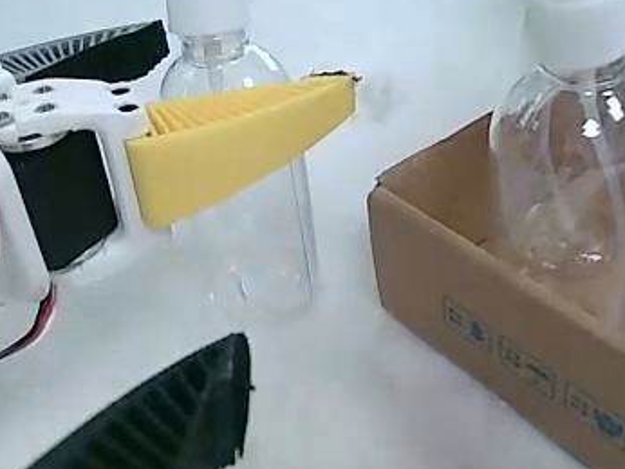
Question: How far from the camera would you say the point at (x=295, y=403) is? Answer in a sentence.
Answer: Measured from the camera, the point at (x=295, y=403) is 25.5 cm away.

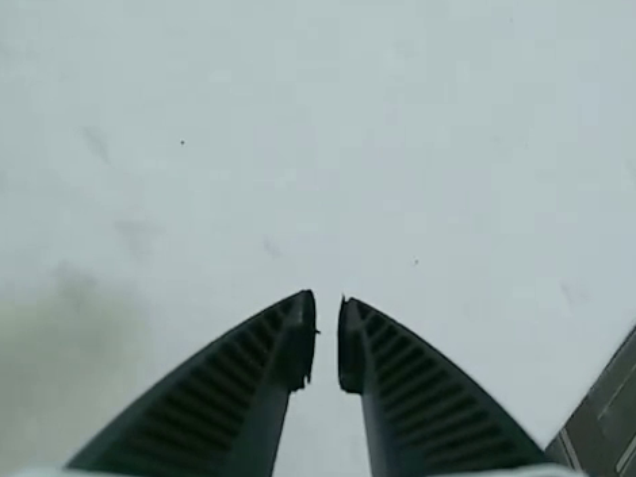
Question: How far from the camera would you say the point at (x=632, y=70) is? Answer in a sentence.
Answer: Measured from the camera, the point at (x=632, y=70) is 34.5 cm away.

